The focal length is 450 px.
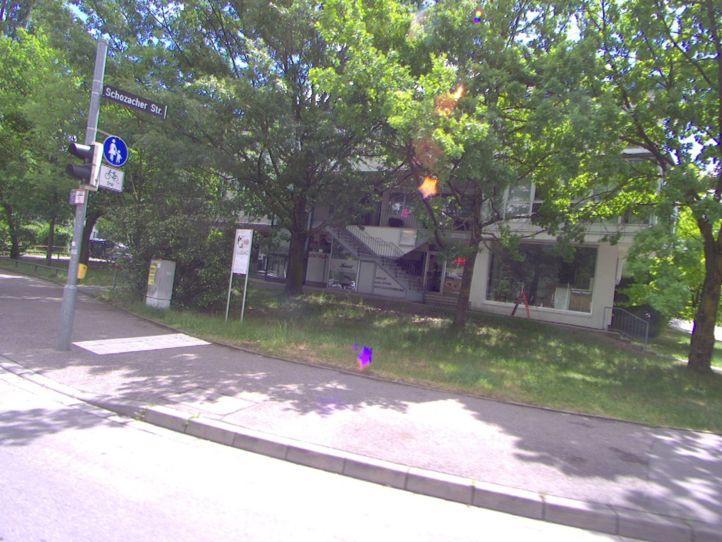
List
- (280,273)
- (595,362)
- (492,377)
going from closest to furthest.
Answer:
(492,377) → (595,362) → (280,273)

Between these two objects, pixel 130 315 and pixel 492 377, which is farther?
pixel 130 315

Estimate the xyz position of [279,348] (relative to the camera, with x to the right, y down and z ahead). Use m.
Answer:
(-1.42, 1.30, 7.77)

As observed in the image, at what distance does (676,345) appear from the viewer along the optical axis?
26887 mm

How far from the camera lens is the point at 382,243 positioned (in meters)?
25.0

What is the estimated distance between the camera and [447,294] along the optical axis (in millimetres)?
25164

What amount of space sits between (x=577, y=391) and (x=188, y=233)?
29.0 feet

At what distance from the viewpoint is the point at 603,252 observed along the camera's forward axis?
59.5ft

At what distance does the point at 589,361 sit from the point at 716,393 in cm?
269

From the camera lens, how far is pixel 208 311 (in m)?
11.5

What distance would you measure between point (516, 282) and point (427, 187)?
1728cm

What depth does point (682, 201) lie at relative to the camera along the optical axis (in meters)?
8.25

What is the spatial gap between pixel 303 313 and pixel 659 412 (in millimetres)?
9828

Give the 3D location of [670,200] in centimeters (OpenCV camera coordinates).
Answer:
(587, -128, 825)

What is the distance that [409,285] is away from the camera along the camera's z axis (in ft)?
73.3

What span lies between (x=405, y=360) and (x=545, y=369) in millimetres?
2902

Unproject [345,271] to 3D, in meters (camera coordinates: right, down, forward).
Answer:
(-0.83, 0.03, 24.45)

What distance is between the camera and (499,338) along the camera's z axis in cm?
1250

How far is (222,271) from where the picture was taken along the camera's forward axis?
35.7ft

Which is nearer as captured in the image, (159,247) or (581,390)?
(581,390)

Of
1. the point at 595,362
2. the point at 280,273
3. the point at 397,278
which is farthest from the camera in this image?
the point at 280,273

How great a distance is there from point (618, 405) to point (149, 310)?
9.35 m
